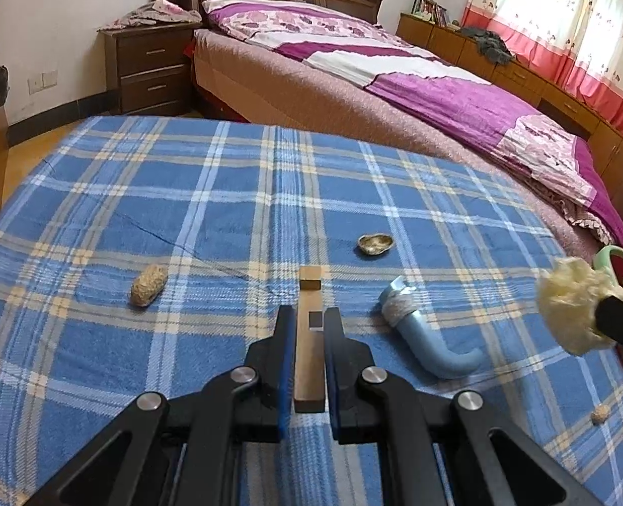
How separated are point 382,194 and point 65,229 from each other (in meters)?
0.257

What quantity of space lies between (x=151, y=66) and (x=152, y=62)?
2.4 centimetres

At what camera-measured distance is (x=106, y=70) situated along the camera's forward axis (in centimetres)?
115.9

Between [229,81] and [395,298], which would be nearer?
[395,298]

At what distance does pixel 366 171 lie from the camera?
28.8 centimetres

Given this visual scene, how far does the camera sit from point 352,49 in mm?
1186

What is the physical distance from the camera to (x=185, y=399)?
7.5cm

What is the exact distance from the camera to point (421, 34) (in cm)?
249.6

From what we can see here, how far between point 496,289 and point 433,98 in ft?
2.461

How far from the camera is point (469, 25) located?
2.267 metres

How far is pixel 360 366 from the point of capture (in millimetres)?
87

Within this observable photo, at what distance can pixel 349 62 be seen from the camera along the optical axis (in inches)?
36.02

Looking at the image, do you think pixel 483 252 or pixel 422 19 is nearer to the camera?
pixel 483 252

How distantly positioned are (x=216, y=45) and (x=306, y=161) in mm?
1253

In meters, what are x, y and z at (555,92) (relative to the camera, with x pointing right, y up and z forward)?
(2.215, 1.408, 1.853)

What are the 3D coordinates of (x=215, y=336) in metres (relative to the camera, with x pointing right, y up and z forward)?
(-0.048, -0.042, 0.146)

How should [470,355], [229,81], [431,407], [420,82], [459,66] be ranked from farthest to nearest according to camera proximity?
[459,66], [229,81], [420,82], [470,355], [431,407]

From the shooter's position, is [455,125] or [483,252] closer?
[483,252]

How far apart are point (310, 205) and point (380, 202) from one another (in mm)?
65

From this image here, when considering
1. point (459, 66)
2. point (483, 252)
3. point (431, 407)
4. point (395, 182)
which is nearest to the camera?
point (431, 407)

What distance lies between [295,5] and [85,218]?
6.713ft

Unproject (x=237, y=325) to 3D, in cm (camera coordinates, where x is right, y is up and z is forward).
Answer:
(-3.8, -3.7, 15.3)

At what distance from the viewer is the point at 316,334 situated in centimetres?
12.2
